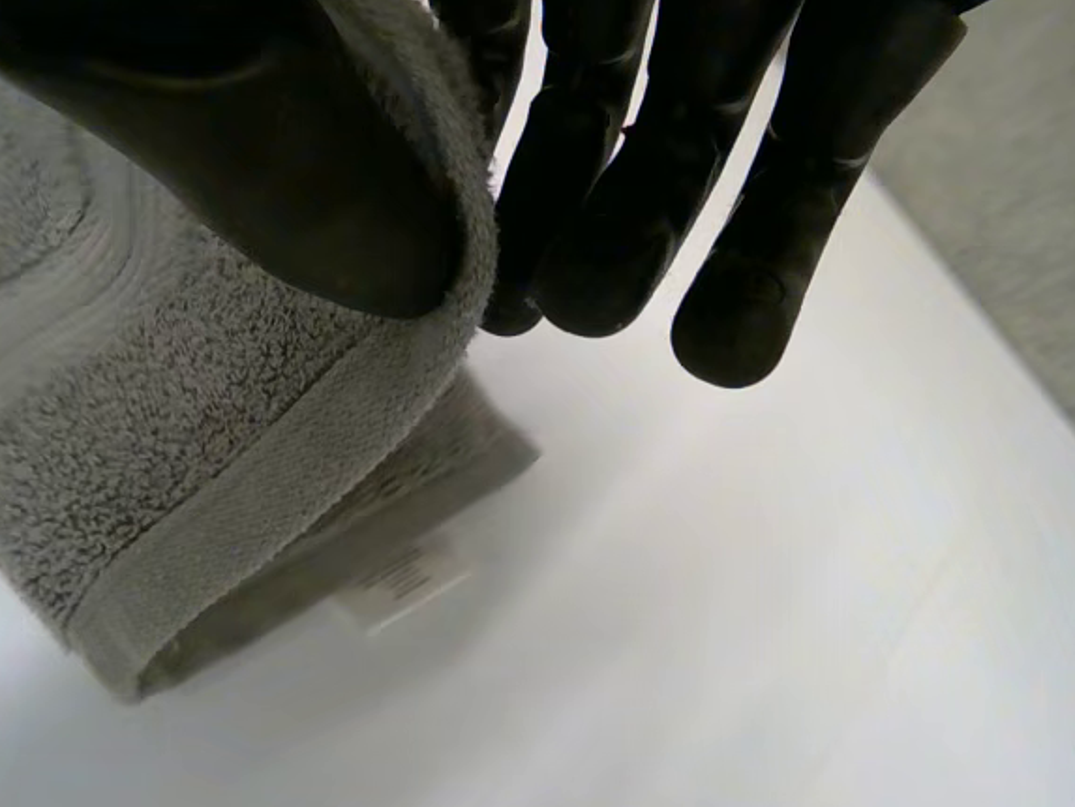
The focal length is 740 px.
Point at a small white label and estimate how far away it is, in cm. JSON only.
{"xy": [419, 569], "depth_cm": 25.3}
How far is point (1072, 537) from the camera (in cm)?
49.2
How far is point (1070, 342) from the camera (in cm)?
55.7
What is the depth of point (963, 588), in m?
0.40
